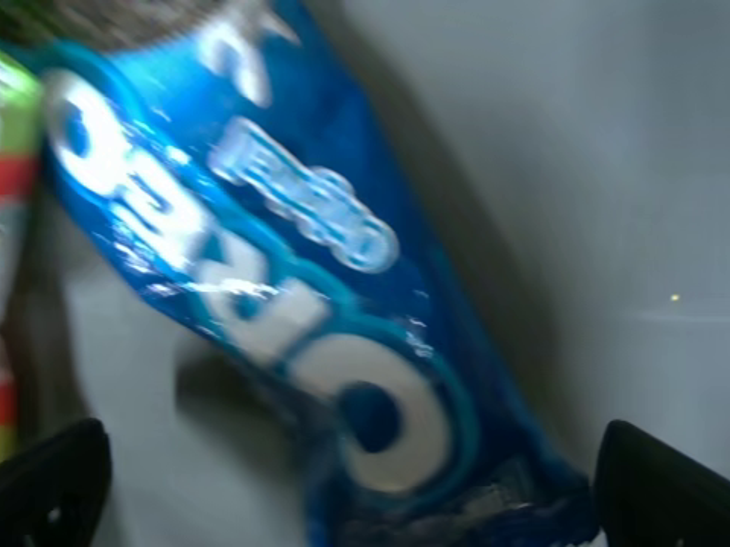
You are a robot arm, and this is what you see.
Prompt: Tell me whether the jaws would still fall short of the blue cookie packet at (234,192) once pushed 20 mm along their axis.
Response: No

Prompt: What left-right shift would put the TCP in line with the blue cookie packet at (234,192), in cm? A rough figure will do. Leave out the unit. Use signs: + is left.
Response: 2

